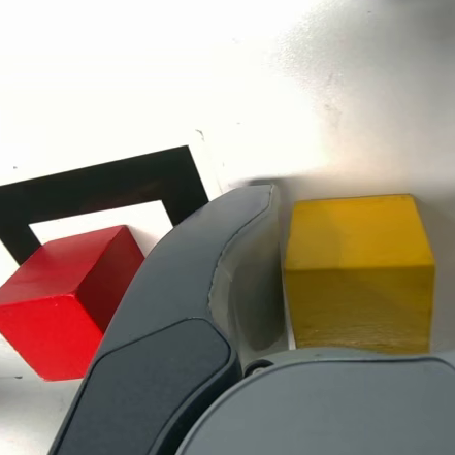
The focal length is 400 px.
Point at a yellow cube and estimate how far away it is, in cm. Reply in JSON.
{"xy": [360, 271], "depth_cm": 10.6}
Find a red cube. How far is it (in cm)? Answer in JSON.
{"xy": [62, 299], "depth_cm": 12.6}
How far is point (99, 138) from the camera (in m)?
0.14
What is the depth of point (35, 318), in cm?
13.2
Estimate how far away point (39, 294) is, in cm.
12.9
